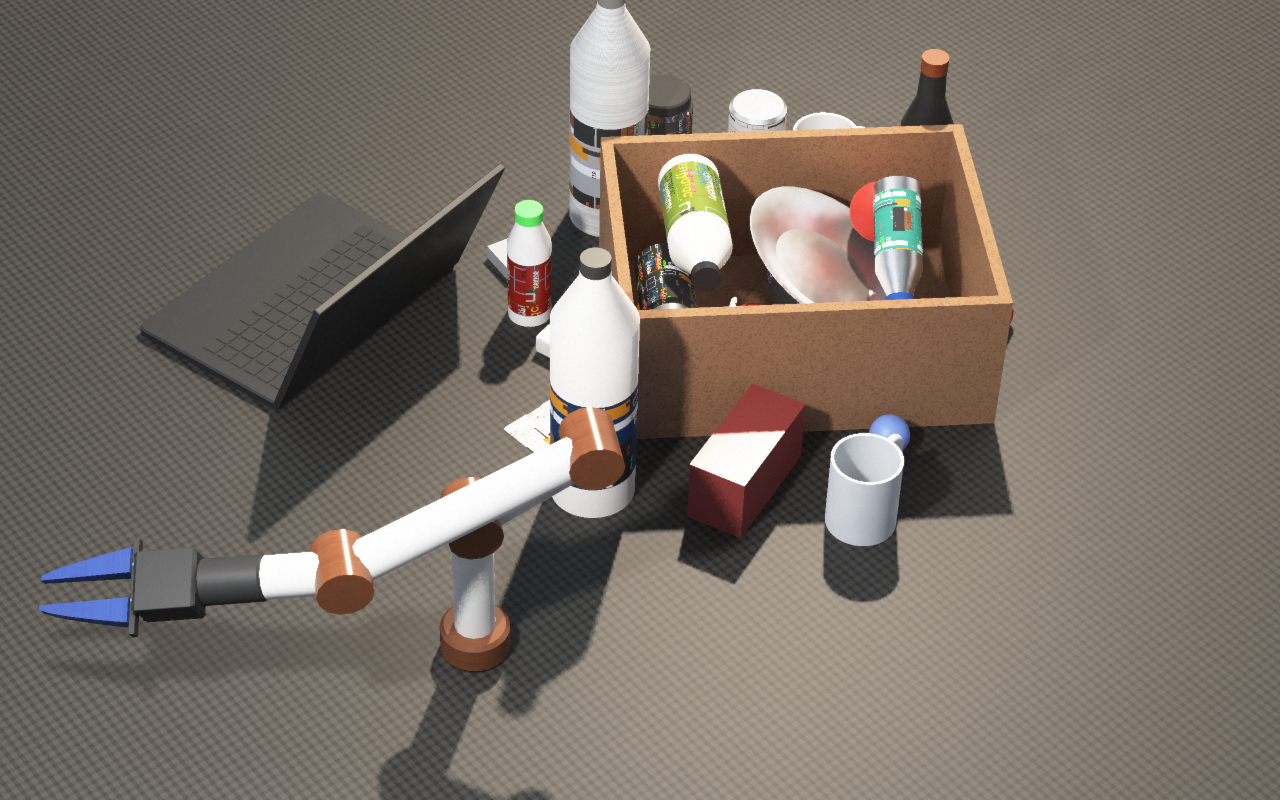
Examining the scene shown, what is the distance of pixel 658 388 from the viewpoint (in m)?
2.776

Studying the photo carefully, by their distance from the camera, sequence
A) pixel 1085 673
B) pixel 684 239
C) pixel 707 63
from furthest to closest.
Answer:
pixel 707 63 → pixel 684 239 → pixel 1085 673

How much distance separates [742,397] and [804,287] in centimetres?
15.8

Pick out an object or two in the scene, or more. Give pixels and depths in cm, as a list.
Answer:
- bottle (596,373): 260.0 cm
- plate (814,247): 290.2 cm

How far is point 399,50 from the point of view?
331.8 cm

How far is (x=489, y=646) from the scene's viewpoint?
2.563 m

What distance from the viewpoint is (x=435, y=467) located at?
9.139ft

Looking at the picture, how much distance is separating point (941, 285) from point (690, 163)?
339mm

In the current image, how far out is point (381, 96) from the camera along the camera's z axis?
3.248 metres

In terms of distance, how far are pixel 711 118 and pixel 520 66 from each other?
9.98 inches

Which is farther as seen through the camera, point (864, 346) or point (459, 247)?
point (459, 247)

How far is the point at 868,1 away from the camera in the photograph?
134.52 inches

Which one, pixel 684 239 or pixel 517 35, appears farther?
pixel 517 35

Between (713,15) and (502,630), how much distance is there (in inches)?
43.31

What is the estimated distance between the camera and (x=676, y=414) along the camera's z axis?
9.197 ft

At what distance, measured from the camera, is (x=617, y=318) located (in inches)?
101.49

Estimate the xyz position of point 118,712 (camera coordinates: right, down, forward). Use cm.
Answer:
(-49.4, 29.6, 253.6)

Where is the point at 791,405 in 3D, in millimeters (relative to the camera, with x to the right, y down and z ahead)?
(156, 6, 2756)
